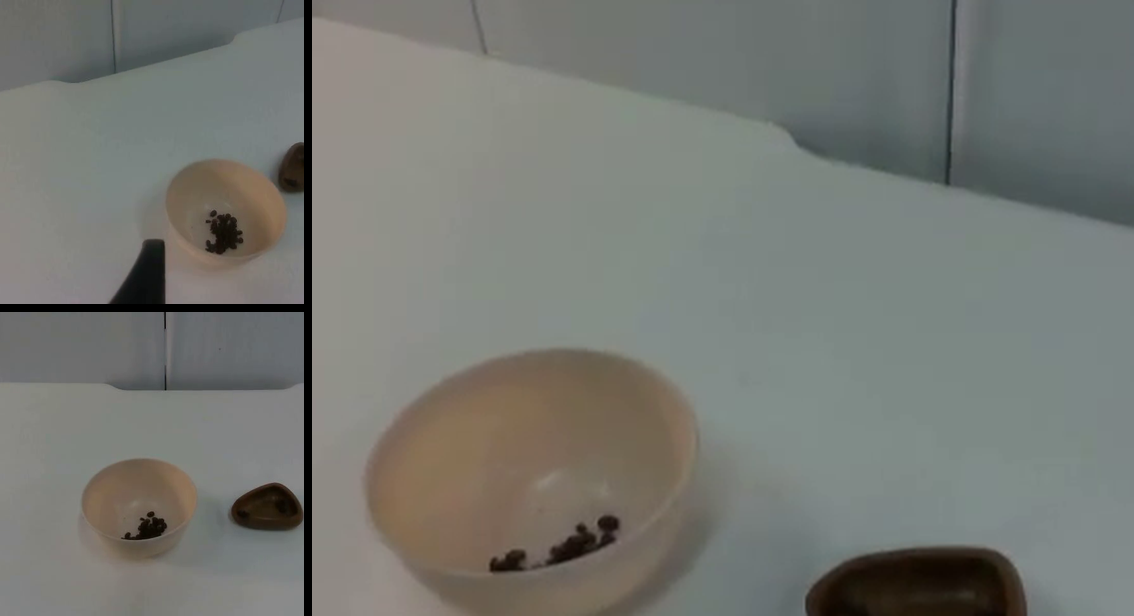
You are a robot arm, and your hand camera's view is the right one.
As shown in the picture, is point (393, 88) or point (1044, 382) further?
point (393, 88)

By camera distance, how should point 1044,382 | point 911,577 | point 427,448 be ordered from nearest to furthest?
1. point 911,577
2. point 427,448
3. point 1044,382

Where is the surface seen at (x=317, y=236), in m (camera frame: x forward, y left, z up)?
(0.847, 0.264, 0.045)

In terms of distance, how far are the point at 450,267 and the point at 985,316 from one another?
335 mm

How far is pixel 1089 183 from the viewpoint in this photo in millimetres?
809

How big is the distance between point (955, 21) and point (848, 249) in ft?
0.513

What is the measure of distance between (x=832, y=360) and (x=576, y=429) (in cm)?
15.8

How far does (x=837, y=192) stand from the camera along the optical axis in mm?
843

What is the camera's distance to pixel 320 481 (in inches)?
25.83

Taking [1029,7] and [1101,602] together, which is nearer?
[1101,602]

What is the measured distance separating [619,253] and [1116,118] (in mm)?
320

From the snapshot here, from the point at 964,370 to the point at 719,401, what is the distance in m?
0.136

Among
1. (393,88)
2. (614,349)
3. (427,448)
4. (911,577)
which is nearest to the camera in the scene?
(911,577)

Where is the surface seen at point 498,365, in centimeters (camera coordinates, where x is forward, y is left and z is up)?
(60.7, 10.7, -2.7)

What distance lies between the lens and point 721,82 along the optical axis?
0.924m

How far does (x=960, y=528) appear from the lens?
1.931 feet

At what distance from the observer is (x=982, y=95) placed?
812 mm

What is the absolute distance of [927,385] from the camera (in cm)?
67.6

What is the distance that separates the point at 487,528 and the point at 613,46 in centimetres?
46.6

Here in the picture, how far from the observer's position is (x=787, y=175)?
86.4 centimetres

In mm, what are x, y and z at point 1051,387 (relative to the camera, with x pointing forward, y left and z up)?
(665, -177, -42)

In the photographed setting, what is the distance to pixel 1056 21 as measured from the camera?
75.5 centimetres
